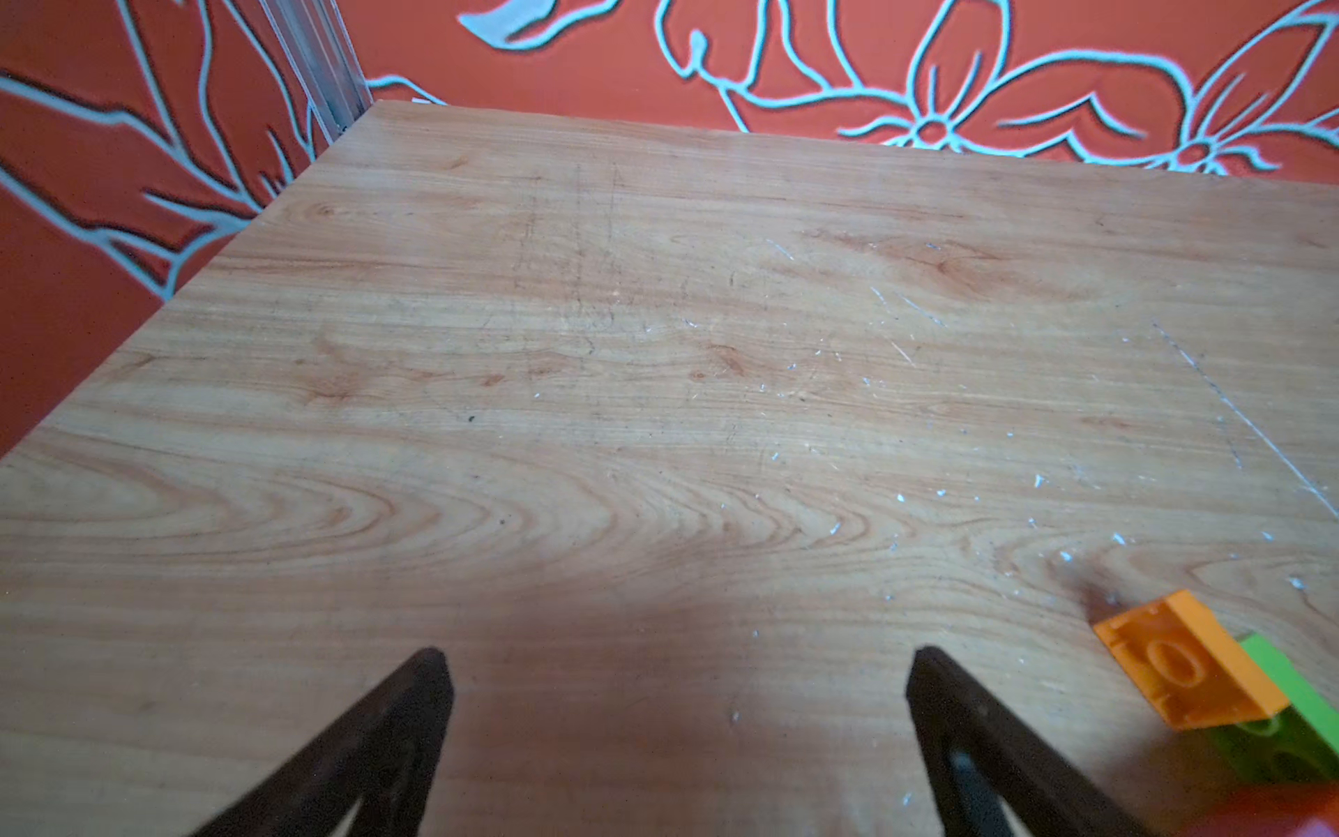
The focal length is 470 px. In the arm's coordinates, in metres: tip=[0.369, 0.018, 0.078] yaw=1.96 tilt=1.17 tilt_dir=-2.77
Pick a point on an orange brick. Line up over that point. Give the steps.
Orange brick: pixel (1206, 687)
Spot straight below the gripper: (667, 724)
Gap right in the picture ≈ 0.160 m
Gap up in the picture ≈ 0.007 m
Picture right, in the arm's axes = (cos(yaw), sin(yaw)) = (cos(1.96), sin(1.96)) = (-0.379, 0.925)
Picture up, in the arm's axes = (-sin(yaw), cos(yaw)) = (-0.925, -0.379)
Move = gap right * picture right + gap up * picture up = 0.160 * (-0.379, 0.925) + 0.007 * (-0.925, -0.379) = (-0.067, 0.145) m
Target = tip + move = (0.369, 0.018) + (-0.067, 0.145) = (0.302, 0.163) m
Distance to move = sqrt((-0.067)^2 + 0.145^2) = 0.160 m
Lined up before the move (within 0.02 m)? 0.160 >= 0.02, so no
